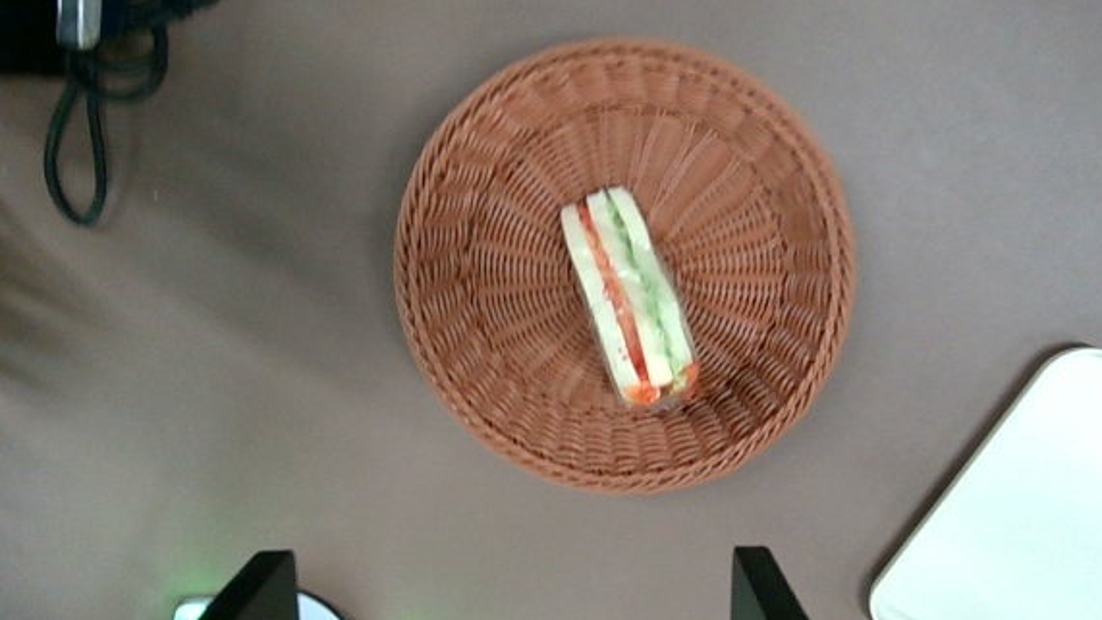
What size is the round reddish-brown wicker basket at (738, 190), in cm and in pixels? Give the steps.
Actual size ~ 29.0 cm
Opposite edges: (396, 265), (854, 265)
Size in the image = 854 - 396 = 458 px
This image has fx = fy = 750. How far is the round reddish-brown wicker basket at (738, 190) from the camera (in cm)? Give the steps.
Distance = focal length * actual size / size in the image = 750 * 29.0 / 458 = 47.5 cm
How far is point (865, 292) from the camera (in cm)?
52.1
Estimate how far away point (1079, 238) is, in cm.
50.0
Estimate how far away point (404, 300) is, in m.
0.491
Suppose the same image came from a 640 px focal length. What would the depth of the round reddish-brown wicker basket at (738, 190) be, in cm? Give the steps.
Distance = focal length * actual size / size in the image = 640 * 29.0 / 458 = 40.5 cm
